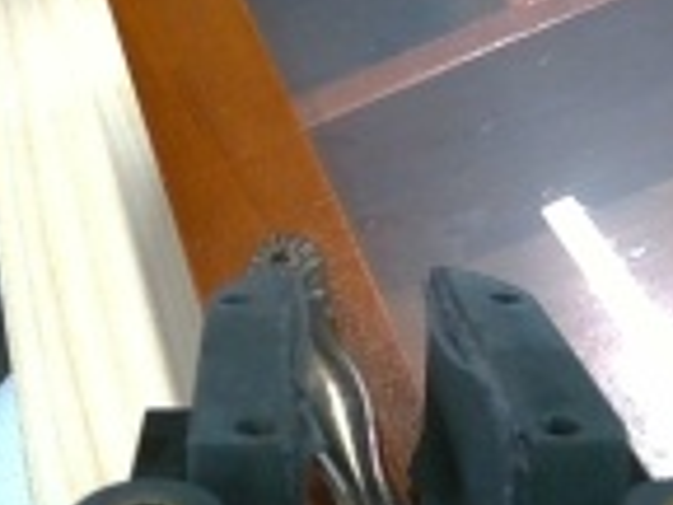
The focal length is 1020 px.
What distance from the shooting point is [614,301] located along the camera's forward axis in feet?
0.57

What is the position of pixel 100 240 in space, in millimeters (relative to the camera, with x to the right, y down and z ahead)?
(-55, -3, 234)

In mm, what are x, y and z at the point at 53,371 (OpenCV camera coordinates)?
(-61, 26, 214)

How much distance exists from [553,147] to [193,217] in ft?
0.23

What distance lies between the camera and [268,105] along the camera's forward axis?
165 mm

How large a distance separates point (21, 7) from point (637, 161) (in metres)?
0.20

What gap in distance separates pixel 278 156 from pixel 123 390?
75 mm

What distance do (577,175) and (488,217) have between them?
1.8cm

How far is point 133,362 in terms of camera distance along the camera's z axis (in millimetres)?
211

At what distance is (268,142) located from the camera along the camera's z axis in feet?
0.53

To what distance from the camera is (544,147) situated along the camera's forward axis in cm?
18.4

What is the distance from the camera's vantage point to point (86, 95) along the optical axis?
0.27 meters

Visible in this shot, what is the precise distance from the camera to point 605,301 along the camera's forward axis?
0.17 metres

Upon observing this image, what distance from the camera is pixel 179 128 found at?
164mm

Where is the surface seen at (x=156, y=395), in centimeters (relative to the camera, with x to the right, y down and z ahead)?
(-3.7, 2.9, 20.4)

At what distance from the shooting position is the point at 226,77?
17.0cm
